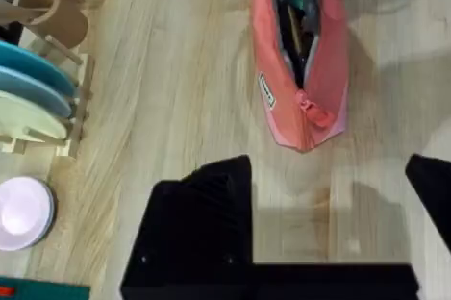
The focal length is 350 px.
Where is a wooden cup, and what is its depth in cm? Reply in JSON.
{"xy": [50, 13], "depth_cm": 39.4}
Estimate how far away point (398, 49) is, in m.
0.394
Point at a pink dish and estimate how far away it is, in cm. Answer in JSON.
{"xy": [17, 214], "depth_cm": 38.7}
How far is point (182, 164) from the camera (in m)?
0.390
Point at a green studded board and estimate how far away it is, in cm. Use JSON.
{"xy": [56, 294], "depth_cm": 36.7}
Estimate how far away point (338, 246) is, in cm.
34.9
